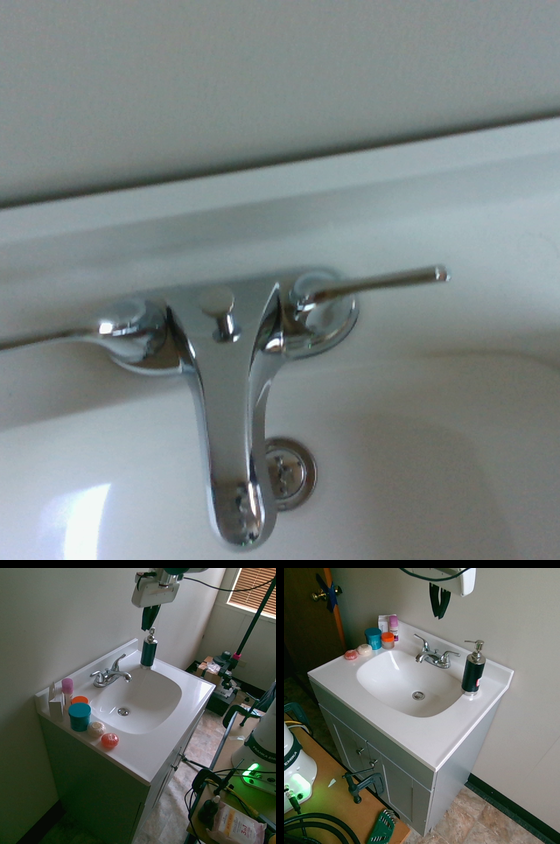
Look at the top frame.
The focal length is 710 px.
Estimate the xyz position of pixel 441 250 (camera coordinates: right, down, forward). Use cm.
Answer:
(9.2, -1.7, 40.0)

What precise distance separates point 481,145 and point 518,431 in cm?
15.8

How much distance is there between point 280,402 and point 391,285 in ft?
0.297

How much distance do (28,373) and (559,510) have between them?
0.300 m

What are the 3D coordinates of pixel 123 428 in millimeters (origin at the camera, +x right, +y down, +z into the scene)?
(-87, 83, 400)

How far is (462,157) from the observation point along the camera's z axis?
1.279ft

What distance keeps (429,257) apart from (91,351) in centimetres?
19.9

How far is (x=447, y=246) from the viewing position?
1.312 ft

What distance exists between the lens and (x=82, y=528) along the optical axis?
39.4 centimetres

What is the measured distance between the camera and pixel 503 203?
15.74 inches

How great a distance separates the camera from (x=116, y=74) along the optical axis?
34.1 cm

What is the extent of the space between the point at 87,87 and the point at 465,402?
256 mm

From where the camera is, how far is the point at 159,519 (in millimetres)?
392

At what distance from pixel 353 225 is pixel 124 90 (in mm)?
143

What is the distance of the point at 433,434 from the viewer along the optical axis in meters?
0.387

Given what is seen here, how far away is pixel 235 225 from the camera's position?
405 millimetres

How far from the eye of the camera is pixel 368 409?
1.282 feet

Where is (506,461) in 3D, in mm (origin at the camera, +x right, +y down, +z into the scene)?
(123, 98, 382)
